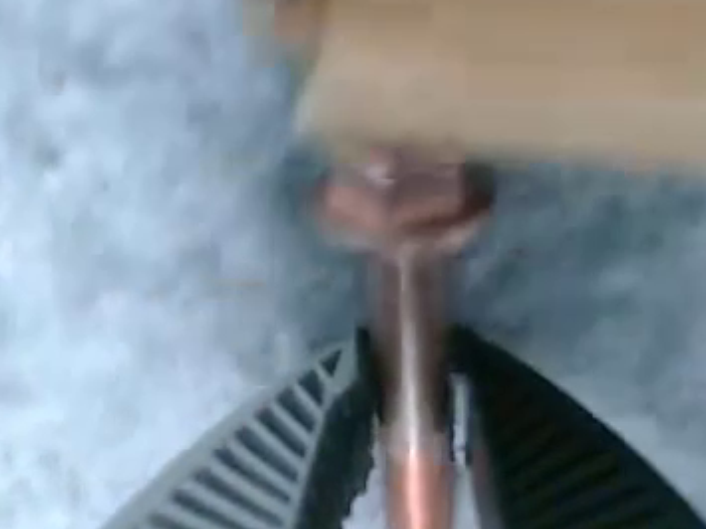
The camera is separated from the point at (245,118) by 0.109 meters.
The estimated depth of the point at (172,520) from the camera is 0.094 meters.
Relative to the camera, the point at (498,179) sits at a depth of 0.107 meters.
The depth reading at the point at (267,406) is 0.108 meters.
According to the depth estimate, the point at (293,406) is 0.109 meters from the camera.
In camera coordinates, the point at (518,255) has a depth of 0.112 meters.
